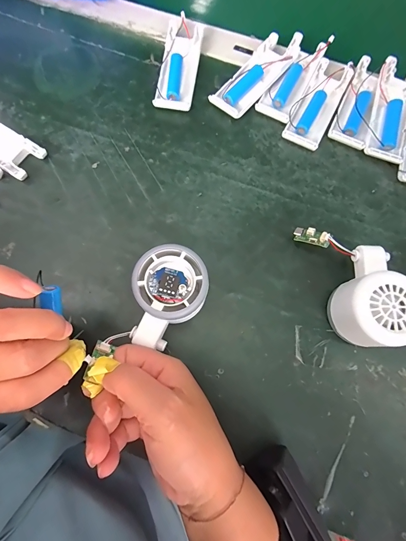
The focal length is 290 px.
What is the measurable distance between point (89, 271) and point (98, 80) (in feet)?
0.714

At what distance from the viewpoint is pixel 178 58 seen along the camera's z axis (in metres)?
0.314

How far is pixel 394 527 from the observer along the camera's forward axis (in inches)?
9.02

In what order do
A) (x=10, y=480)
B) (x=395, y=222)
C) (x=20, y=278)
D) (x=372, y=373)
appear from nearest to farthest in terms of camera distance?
(x=20, y=278) → (x=10, y=480) → (x=372, y=373) → (x=395, y=222)

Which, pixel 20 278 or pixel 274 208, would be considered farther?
pixel 274 208

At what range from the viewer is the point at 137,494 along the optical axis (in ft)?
0.941

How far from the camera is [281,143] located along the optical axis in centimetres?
31.2

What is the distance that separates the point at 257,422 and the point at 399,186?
27.5 centimetres

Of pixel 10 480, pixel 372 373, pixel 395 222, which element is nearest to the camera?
pixel 10 480

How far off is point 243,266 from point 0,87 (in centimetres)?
32.7

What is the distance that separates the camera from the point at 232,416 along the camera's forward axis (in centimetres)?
25.0

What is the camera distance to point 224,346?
0.266 meters

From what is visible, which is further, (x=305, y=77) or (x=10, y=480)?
(x=305, y=77)

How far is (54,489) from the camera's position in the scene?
8.72 inches

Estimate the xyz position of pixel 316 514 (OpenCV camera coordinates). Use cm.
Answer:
(9.0, 19.4, 23.1)

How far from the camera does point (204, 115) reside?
1.047 ft

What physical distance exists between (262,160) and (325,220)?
0.297 feet

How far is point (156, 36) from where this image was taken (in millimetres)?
337

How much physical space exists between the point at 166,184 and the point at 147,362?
7.04 inches

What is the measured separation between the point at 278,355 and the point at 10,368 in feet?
0.669

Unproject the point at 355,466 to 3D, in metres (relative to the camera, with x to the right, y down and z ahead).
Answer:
(0.126, 0.163, 0.242)

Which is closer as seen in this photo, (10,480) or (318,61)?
(10,480)

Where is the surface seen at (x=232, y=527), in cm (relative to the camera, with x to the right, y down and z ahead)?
(1.7, 15.0, 17.1)
